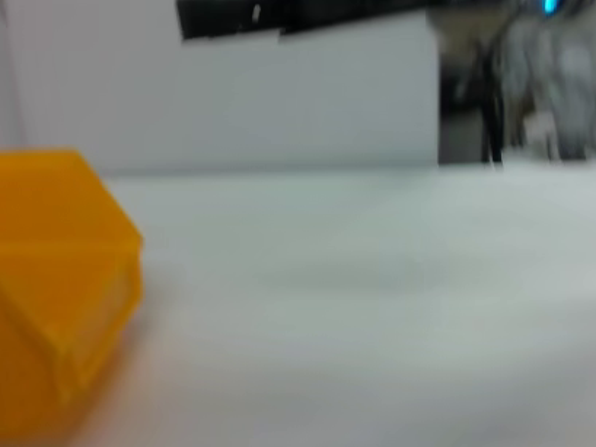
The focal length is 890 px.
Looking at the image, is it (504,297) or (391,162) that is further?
(391,162)

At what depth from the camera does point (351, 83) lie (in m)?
0.815

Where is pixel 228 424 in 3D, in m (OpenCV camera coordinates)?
(-0.036, 0.103, 0.455)

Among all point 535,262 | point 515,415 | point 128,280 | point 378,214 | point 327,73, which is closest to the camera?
point 515,415

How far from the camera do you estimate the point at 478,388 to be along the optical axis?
18.56 inches

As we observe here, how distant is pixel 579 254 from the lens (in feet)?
2.043

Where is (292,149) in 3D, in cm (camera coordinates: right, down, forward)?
(-0.6, -7.1, 84.6)

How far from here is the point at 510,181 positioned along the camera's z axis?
2.533 feet

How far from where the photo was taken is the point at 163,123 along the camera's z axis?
33.35 inches

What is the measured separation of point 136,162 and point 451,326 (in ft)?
1.418

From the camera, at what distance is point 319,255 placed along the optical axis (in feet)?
2.134

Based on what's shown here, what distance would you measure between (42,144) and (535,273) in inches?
19.72

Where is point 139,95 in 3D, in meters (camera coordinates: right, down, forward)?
(-0.151, -0.122, 0.838)

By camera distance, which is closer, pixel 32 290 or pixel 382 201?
pixel 32 290

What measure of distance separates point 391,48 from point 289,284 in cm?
29.3

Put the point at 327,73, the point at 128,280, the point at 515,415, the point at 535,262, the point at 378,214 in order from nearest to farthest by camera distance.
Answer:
the point at 515,415 < the point at 128,280 < the point at 535,262 < the point at 378,214 < the point at 327,73

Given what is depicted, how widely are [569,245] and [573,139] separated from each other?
55.82 inches

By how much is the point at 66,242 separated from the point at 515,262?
0.988 ft

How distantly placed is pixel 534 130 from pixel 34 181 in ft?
6.040

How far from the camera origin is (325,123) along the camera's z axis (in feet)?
2.731

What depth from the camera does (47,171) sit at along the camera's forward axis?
20.57 inches

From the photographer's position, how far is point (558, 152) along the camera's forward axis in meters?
2.053

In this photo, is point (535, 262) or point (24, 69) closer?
point (535, 262)
